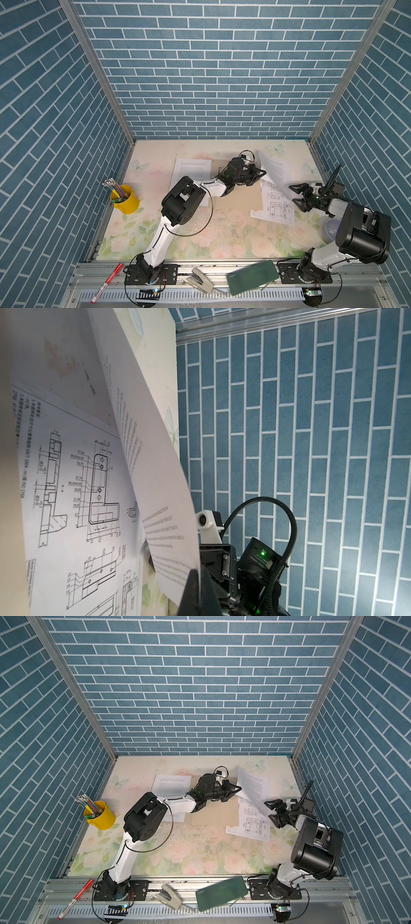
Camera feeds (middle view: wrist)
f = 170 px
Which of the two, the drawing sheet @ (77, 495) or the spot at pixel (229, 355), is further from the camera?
The spot at pixel (229, 355)

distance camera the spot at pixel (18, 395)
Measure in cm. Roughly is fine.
12 centimetres

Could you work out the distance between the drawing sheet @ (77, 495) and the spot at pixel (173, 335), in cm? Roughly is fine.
39 centimetres

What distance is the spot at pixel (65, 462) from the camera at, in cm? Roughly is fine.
15 centimetres

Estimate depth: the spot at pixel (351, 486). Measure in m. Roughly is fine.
0.45 metres

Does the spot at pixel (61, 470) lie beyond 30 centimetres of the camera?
Nope

